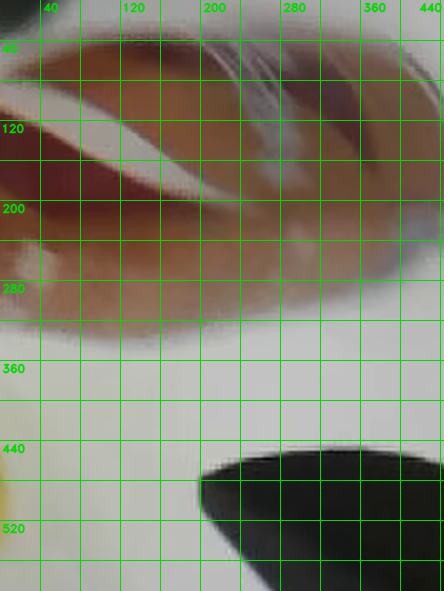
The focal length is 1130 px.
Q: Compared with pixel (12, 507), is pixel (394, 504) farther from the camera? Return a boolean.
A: False
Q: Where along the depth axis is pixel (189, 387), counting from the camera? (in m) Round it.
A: 0.33
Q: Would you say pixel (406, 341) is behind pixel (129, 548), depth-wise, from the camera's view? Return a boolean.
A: False
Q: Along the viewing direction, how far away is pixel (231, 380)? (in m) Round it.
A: 0.32
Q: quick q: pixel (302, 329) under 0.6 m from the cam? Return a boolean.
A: True
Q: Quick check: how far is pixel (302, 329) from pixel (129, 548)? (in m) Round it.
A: 0.11
